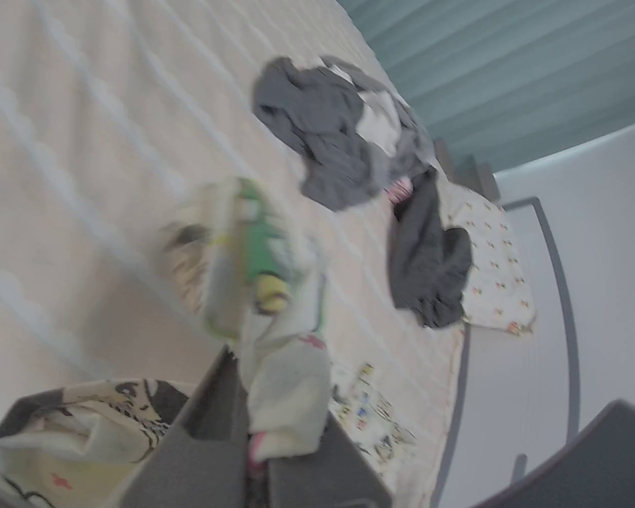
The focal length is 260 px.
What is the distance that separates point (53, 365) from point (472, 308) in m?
1.096

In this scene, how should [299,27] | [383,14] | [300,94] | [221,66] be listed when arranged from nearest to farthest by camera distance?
[221,66], [300,94], [299,27], [383,14]

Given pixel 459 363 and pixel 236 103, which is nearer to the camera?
pixel 236 103

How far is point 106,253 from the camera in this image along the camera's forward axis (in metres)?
0.150

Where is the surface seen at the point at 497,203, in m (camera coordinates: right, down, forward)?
(1.017, -0.237, 1.358)

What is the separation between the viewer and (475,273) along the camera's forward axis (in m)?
0.963

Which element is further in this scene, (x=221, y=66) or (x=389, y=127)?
(x=389, y=127)

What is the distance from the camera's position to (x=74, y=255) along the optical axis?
0.131 metres

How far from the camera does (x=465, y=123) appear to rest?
4.531 feet

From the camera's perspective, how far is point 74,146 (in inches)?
5.06

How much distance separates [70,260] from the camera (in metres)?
0.129

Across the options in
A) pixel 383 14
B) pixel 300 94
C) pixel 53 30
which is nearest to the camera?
pixel 53 30

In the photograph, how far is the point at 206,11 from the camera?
240mm

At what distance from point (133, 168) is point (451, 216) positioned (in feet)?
3.950

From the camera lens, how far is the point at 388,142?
45.7cm

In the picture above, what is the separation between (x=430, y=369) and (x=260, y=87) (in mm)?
743

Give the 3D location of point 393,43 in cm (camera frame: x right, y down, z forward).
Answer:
(43.1, -98.7, 103.6)

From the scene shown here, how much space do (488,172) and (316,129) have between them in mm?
1603

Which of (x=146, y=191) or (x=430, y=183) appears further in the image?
(x=430, y=183)

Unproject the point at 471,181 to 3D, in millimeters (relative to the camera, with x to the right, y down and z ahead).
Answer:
(935, -392, 1471)

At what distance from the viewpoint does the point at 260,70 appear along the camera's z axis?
1.023 feet

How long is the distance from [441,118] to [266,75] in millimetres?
1360

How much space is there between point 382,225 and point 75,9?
22.87 inches
